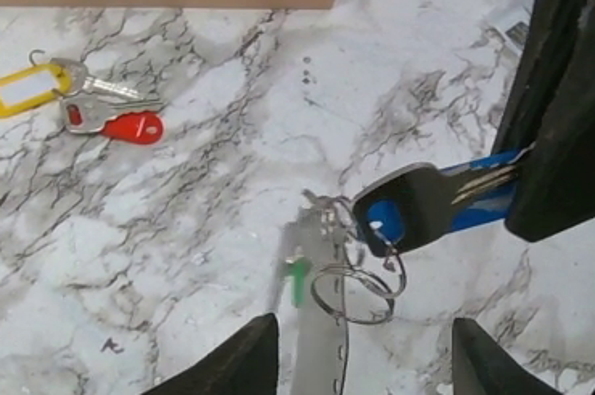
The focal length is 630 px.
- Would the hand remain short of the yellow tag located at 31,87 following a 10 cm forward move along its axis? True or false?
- true
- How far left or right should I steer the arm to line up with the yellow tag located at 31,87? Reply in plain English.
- Seen from the wrist camera, the yellow tag located at 31,87 is offset from the fingertips by 18.8 cm left.
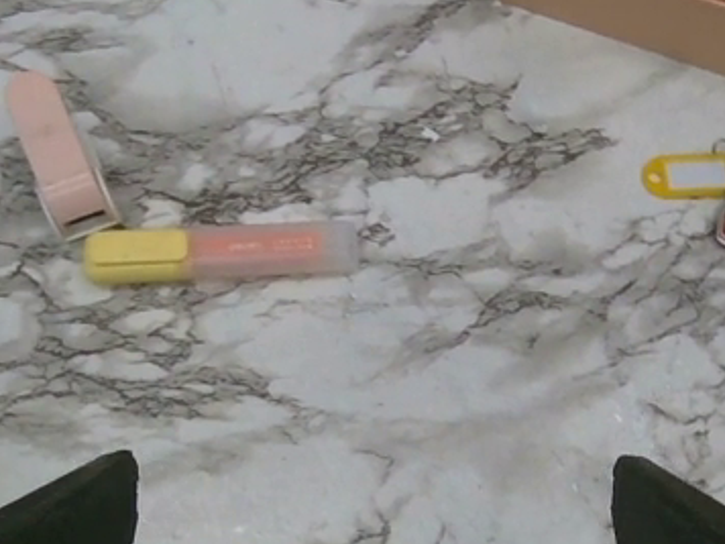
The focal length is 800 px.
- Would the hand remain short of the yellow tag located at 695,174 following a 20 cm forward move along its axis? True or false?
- true
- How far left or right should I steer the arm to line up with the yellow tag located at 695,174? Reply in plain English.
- Seen from the wrist camera, the yellow tag located at 695,174 is offset from the fingertips by 14.5 cm right.
